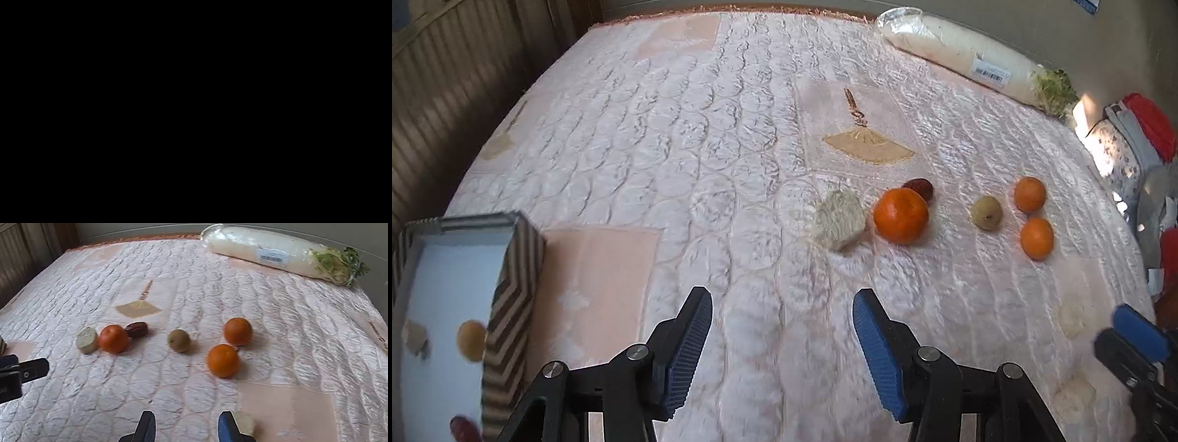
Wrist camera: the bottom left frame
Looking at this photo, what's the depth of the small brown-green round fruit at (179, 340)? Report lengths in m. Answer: about 0.224m
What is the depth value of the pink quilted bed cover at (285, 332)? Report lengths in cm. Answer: about 24.3cm
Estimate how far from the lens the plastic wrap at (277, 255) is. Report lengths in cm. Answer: about 31.7cm
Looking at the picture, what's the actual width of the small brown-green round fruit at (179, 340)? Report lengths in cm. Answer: about 2.6cm
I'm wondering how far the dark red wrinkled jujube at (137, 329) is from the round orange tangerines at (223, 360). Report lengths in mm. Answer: about 114mm
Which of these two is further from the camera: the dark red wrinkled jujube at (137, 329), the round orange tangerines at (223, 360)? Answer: the dark red wrinkled jujube
